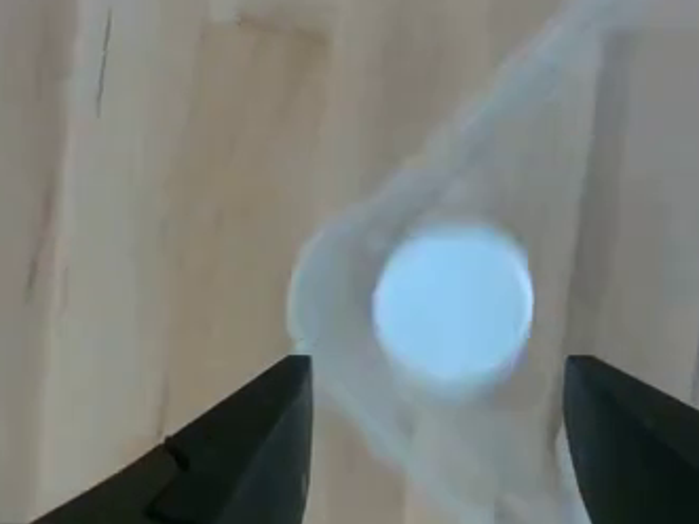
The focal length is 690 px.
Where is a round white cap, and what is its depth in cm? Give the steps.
Position in the image: (457, 286)
Opposite edges: (374, 308), (531, 308)
Span in pixels = 531 - 374 = 157 px
True span ≈ 3.5 cm
Distance from the camera = focal length * true span / span in pixels = 690 * 3.5 / 157 = 15.4 cm
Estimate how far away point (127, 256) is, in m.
0.24
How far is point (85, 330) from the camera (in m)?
0.24
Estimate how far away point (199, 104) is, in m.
0.23
